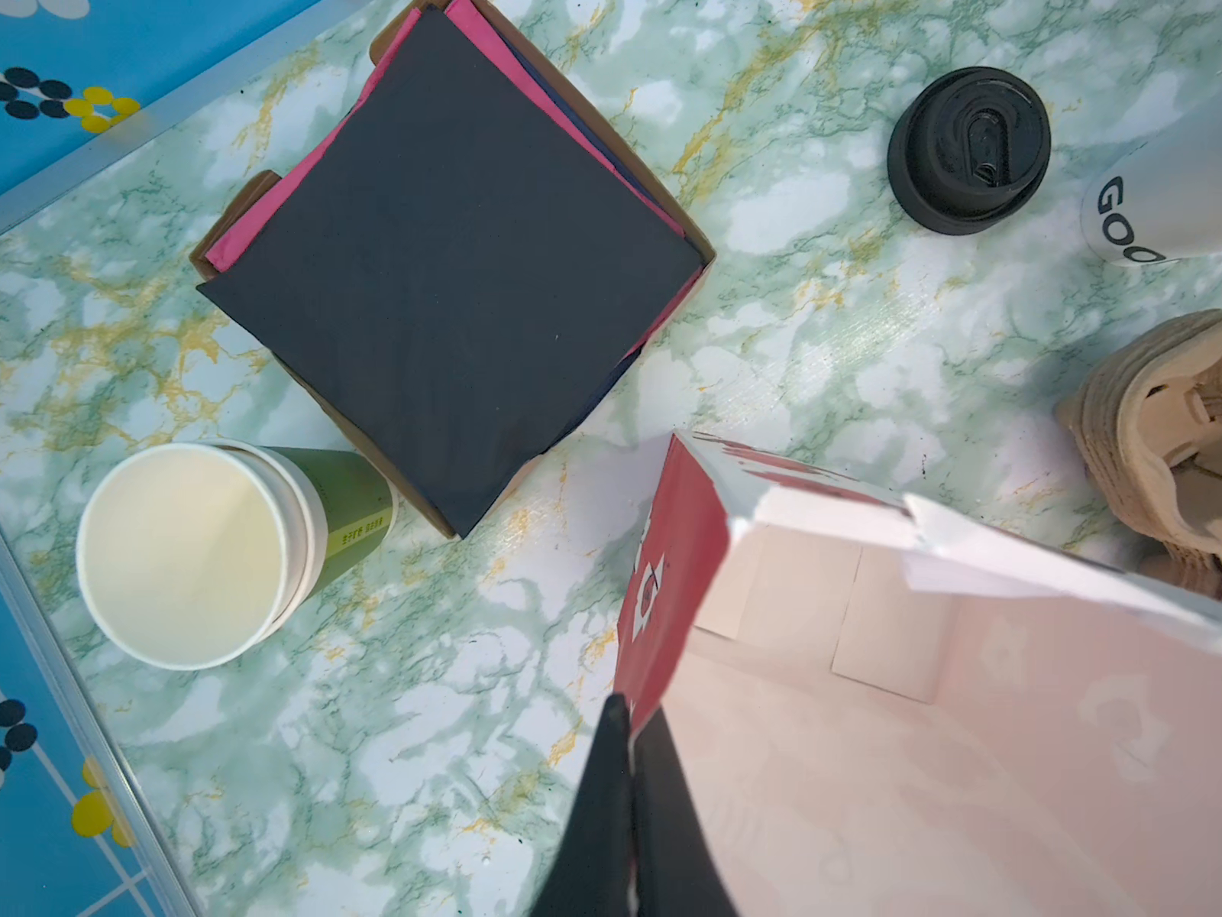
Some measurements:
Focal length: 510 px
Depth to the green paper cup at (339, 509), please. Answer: About 26 centimeters
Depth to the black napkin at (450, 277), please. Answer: About 29 centimeters
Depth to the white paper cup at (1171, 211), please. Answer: About 27 centimeters
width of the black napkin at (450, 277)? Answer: About 20 centimeters
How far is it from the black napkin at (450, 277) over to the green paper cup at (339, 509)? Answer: About 13 centimeters
